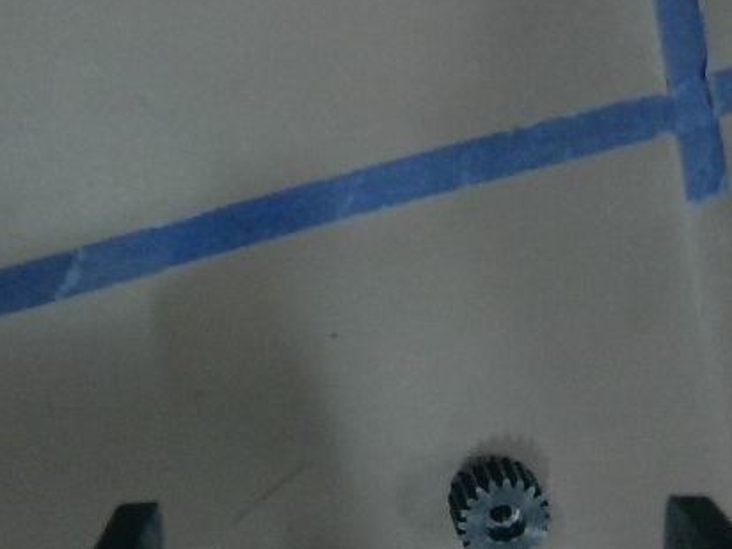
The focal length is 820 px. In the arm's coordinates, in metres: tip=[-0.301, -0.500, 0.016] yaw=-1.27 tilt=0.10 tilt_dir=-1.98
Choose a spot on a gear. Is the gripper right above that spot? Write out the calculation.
Gear: at (500, 507)
Spot straight below the gripper: (388, 445)
Offset right in the image ≈ 0.025 m
Offset up in the image ≈ -0.014 m
Image right, in the arm's axes = (cos(yaw), sin(yaw)) = (cos(-1.27), sin(-1.27)) = (0.296, -0.955)
Image up, in the arm's axes = (-sin(yaw), cos(yaw)) = (0.955, 0.296)
Move = offset right × image right + offset up × image up = 0.025 × (0.296, -0.955) + (-0.014) × (0.955, 0.296) = (-0.006, -0.028) m
Goal = tip + move = (-0.301, -0.500) + (-0.006, -0.028) = (-0.307, -0.528) m
Distance to move = √((-0.006)² + (-0.028)²) = 0.029 m
Lined up (within 0.02 m)? 0.029 ≥ 0.02, so no
